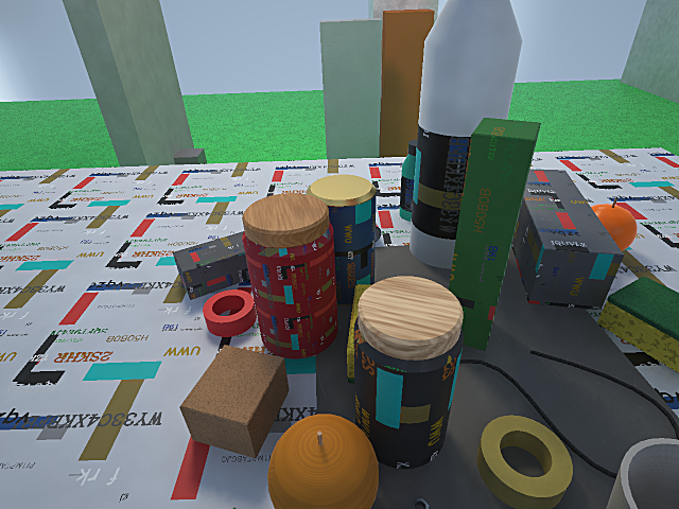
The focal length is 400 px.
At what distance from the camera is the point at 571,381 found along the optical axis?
1.101ft

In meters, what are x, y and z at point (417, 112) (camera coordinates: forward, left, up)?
(2.298, -0.443, 0.804)

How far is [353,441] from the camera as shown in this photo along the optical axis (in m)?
0.24

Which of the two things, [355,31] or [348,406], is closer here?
[348,406]

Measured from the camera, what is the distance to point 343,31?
1874 millimetres

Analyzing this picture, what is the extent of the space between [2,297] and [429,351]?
491 mm

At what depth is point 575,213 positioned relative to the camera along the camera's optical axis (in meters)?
0.43

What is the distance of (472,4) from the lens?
343 mm

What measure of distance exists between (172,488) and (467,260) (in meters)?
0.27

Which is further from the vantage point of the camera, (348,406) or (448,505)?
(348,406)

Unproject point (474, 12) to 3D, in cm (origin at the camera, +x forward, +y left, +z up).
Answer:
(34.3, -11.5, 20.5)

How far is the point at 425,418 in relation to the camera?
244 mm

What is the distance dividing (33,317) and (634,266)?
66.6cm

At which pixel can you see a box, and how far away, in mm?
(562,245), 383 mm

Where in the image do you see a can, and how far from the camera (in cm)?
(350, 229), 37.0 cm

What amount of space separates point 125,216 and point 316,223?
43.8 centimetres

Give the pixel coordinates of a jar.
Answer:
(406,367)

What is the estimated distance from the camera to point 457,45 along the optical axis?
1.147 ft

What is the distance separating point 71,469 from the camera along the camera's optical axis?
0.29 m

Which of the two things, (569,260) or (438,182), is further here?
(438,182)
